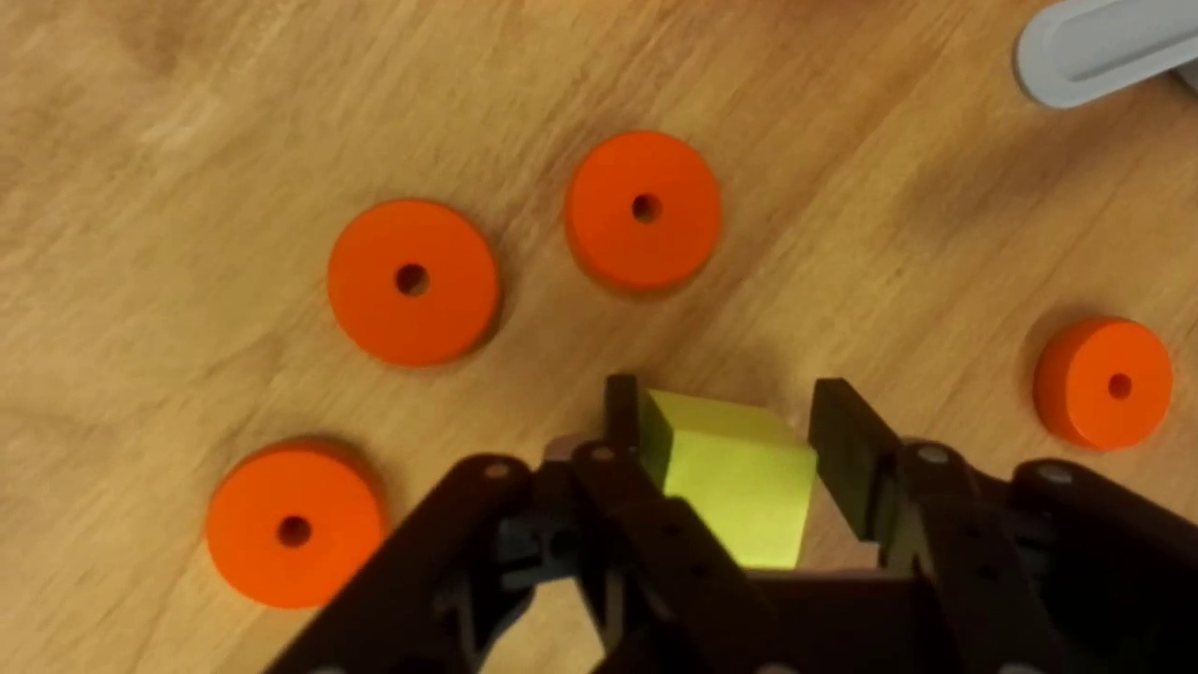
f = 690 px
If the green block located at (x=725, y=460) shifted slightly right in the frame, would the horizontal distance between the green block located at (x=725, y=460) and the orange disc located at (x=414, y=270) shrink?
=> no
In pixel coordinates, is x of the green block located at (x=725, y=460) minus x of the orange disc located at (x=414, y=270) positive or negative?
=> positive
